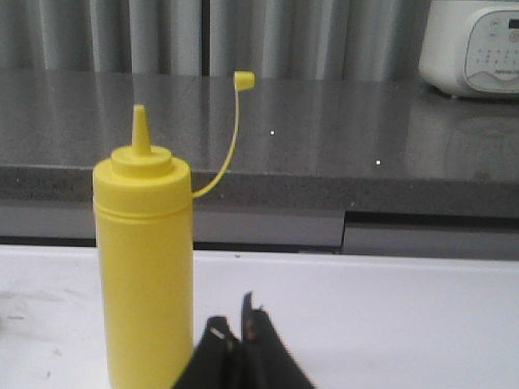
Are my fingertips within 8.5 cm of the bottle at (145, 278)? no
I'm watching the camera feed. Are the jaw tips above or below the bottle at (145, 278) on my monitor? below
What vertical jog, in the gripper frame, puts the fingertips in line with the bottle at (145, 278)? down: 7.7 cm
